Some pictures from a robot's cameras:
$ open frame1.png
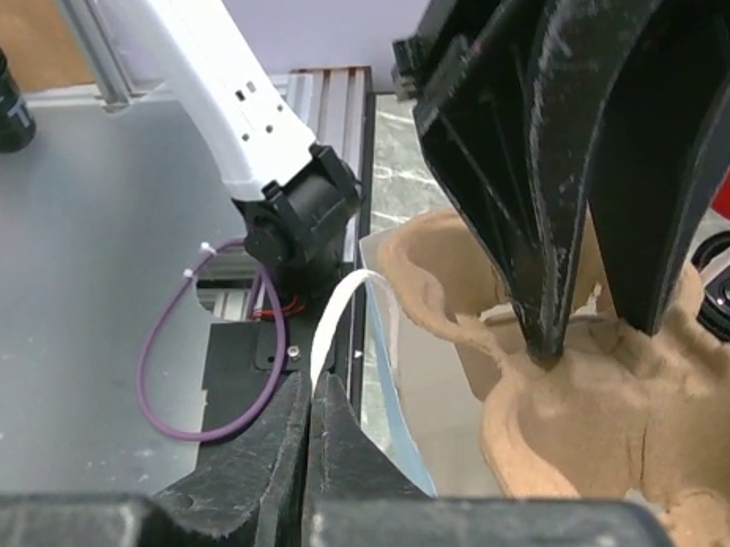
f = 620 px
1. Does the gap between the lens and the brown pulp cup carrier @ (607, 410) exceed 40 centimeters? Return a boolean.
false
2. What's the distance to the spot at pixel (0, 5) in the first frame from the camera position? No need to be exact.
72 centimeters
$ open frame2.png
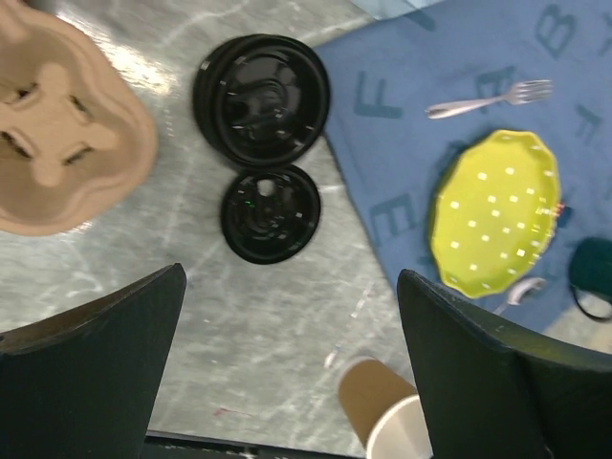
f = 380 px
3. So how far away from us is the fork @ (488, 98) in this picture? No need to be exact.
39 centimeters
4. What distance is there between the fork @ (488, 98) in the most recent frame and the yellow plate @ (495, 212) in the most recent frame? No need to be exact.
13 centimeters
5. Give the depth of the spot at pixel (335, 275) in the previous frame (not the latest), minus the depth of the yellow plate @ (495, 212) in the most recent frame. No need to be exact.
12 centimeters
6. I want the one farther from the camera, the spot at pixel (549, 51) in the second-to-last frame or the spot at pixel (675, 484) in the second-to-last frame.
the spot at pixel (675, 484) in the second-to-last frame
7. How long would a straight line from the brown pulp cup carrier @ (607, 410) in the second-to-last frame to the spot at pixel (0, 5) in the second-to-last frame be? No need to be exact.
81 centimeters
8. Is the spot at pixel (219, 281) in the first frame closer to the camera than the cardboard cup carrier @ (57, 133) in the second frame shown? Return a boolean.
false
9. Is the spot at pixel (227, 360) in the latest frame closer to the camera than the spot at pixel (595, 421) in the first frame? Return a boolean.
false
